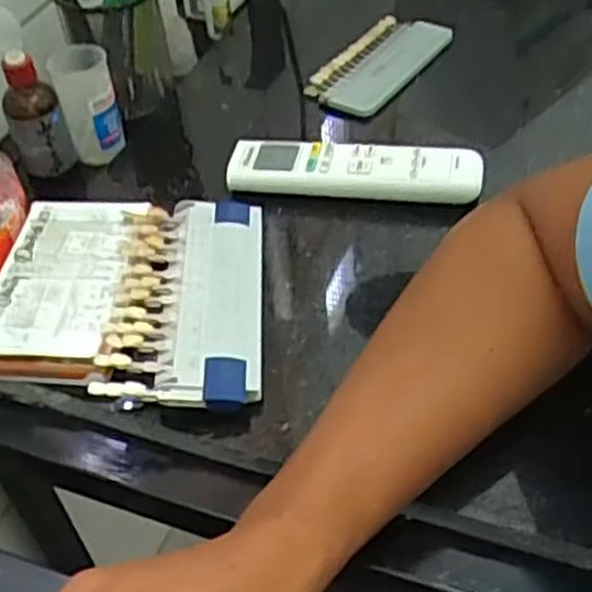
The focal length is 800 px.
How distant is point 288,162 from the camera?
61.4 cm

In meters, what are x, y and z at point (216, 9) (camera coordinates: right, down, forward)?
(-0.076, -0.269, 0.795)

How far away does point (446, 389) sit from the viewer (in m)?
0.38

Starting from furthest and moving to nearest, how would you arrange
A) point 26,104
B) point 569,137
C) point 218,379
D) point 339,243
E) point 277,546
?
point 569,137
point 26,104
point 339,243
point 218,379
point 277,546

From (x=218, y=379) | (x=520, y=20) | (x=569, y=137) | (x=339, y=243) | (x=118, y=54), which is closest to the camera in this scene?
(x=218, y=379)

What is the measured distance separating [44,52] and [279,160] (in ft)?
0.93

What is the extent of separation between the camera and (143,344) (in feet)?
1.52

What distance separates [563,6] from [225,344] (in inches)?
42.07

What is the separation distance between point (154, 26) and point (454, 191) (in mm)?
305

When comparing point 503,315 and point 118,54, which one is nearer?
point 503,315

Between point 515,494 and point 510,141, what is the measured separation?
1.26m

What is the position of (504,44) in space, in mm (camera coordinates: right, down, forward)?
(322, -384, 1296)

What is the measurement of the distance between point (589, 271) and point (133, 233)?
0.951ft

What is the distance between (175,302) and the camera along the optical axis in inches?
19.35

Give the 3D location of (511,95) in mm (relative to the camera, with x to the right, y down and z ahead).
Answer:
(376, -347, 1457)

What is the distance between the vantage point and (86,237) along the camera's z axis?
1.767 ft

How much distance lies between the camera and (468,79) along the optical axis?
1.31 meters

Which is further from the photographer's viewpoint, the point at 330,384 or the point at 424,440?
the point at 330,384

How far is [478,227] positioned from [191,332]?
173 millimetres

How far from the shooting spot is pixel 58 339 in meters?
0.47

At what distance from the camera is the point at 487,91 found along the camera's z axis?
1.38m

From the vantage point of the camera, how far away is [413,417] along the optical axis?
375 mm

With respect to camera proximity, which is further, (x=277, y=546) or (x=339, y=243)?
(x=339, y=243)
